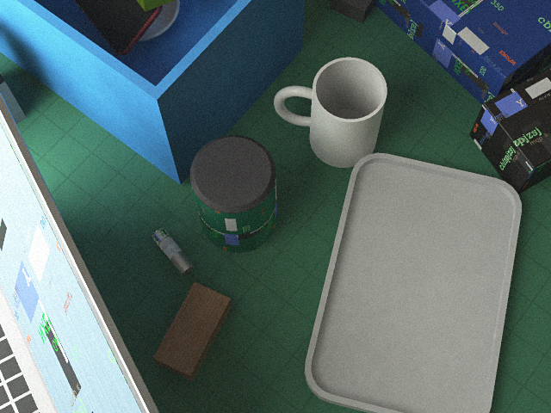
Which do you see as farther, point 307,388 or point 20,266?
point 307,388

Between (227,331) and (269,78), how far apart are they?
0.870 ft

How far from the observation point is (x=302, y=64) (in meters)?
0.89

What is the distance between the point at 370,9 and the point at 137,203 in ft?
1.07

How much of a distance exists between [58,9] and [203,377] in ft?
1.42

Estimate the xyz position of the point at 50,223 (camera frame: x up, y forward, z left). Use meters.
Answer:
(-0.012, 0.624, 0.167)

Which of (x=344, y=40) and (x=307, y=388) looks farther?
(x=344, y=40)

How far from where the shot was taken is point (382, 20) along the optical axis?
90.7 cm

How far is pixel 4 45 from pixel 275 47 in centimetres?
28.0

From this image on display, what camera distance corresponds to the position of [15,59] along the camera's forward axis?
0.88 m

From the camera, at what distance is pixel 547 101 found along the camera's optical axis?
0.79m

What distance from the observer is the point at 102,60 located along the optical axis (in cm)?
69.2

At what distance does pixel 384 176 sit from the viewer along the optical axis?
2.732 feet

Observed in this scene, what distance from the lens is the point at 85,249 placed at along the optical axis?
810mm

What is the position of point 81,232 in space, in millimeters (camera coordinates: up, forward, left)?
(-26, 816, 189)

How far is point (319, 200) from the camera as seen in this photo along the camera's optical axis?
827 millimetres

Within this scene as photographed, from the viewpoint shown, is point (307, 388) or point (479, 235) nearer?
point (307, 388)
